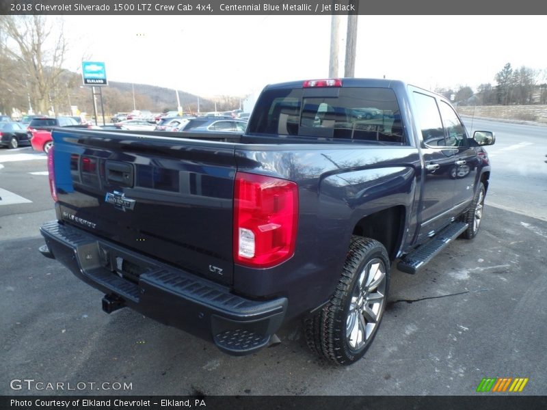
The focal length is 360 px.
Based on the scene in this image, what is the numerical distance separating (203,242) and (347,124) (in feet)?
6.67

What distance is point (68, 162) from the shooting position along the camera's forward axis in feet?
8.59

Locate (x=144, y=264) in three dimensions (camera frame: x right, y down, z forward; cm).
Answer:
(-79, 36, 219)

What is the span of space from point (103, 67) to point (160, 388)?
2437 cm

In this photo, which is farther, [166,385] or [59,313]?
[59,313]

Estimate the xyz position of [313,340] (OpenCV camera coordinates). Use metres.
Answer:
(0.27, 0.91, 2.37)

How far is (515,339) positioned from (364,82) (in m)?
2.52

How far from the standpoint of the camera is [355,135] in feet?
10.9

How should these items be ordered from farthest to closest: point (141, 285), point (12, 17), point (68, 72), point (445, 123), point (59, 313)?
point (68, 72), point (12, 17), point (445, 123), point (59, 313), point (141, 285)

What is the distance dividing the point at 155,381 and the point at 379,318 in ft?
5.55

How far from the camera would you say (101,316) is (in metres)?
3.07

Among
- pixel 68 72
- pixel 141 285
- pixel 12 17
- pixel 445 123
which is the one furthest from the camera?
pixel 68 72

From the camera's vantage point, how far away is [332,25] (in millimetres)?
9039

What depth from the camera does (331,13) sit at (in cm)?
894

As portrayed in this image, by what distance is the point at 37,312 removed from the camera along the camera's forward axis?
3117 mm

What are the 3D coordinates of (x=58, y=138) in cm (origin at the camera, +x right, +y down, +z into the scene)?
(-164, -51, 270)

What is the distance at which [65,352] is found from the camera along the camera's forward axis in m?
2.60

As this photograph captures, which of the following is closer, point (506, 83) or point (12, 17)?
point (12, 17)

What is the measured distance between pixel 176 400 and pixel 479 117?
4126 centimetres

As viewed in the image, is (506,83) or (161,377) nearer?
(161,377)

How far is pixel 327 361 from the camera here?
8.14 feet

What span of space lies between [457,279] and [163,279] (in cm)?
336

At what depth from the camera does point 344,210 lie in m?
2.12
